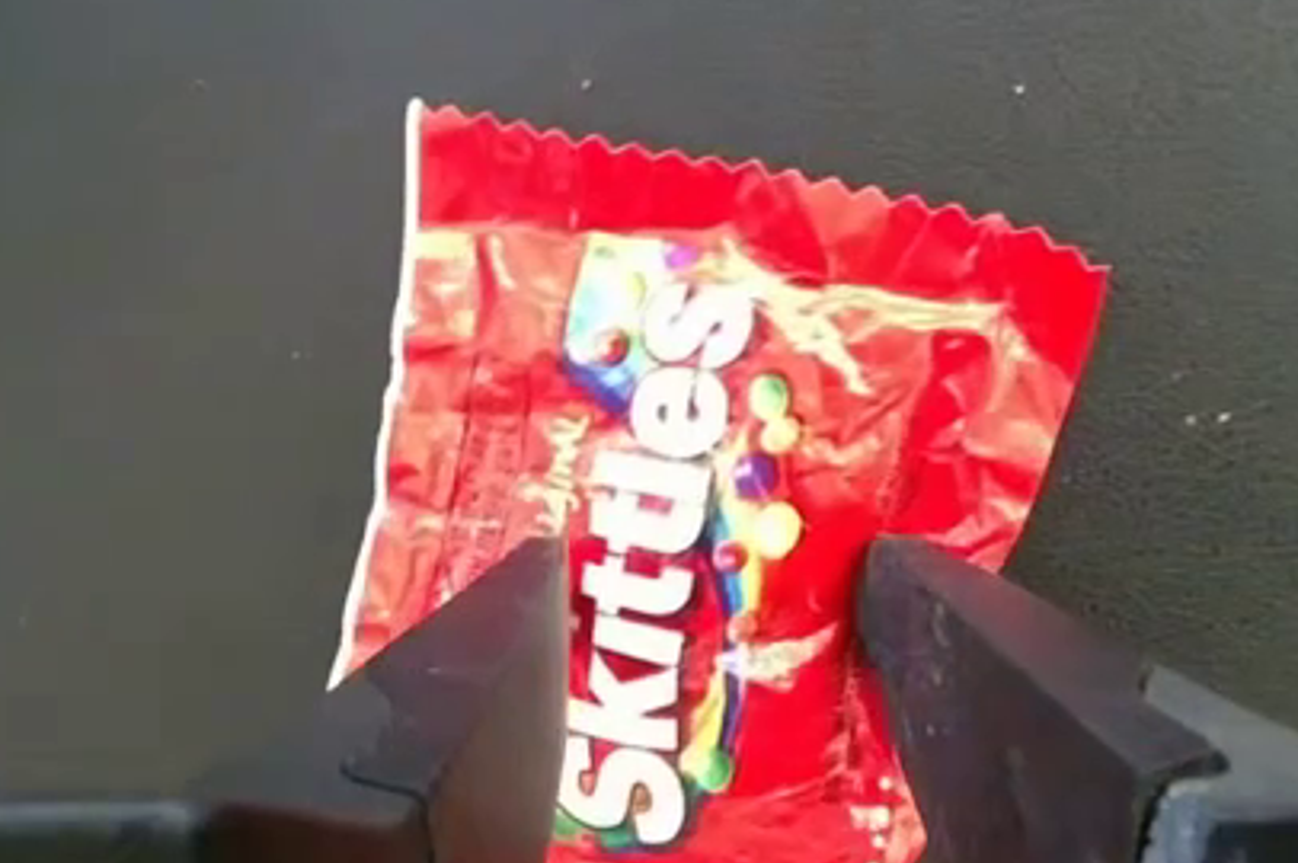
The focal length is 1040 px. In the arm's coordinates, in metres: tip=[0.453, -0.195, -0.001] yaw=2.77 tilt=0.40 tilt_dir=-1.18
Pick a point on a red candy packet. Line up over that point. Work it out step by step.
Red candy packet: at (717, 468)
Going straight down, the gripper lands at: (741, 574)
Offset right in the image ≈ -0.002 m
Offset up in the image ≈ 0.012 m
Image right, in the arm's axes = (cos(yaw), sin(yaw)) = (cos(2.77), sin(2.77)) = (-0.932, 0.363)
Image up, in the arm's axes = (-sin(yaw), cos(yaw)) = (-0.363, -0.932)
Move = offset right × image right + offset up × image up = -0.002 × (-0.932, 0.363) + 0.012 × (-0.363, -0.932) = (-0.002, -0.012) m
New position = tip + move = (0.453, -0.195) + (-0.002, -0.012) = (0.451, -0.207) m
Distance to move = √((-0.002)² + (-0.012)²) = 0.012 m
Lined up before the move (within 0.02 m)? 0.012 < 0.02, so yes
